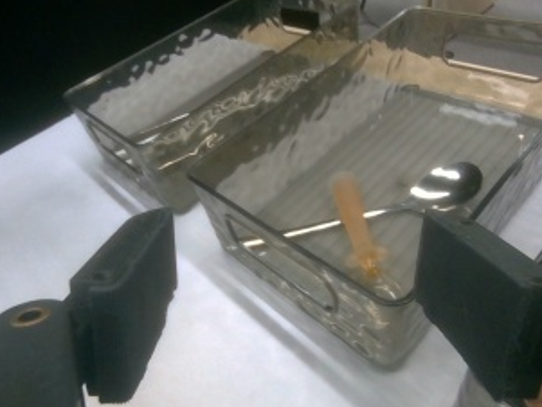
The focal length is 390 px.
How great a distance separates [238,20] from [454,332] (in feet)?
1.506

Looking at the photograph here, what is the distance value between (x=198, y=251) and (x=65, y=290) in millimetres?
107

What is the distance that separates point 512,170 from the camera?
198mm

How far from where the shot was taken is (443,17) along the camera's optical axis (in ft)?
1.093

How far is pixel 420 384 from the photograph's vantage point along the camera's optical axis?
8.09 inches

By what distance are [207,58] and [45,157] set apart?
0.216 meters

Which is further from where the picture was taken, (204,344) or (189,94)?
(189,94)

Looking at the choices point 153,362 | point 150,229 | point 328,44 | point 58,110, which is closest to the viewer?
point 150,229

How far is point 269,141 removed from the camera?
0.944ft

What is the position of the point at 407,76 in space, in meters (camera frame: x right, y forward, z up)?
(0.134, 0.389, 0.125)

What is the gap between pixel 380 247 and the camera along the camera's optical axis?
0.821ft

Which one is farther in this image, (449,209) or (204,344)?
(449,209)

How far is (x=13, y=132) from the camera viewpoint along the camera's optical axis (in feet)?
2.007

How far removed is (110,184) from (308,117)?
0.666 feet

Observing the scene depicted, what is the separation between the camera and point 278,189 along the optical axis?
31.9 centimetres

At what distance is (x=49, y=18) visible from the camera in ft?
1.813

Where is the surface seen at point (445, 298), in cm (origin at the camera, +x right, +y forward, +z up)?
(3.8, 8.6, -2.1)

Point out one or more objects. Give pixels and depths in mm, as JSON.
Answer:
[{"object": "spoon", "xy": [445, 186], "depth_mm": 265}]
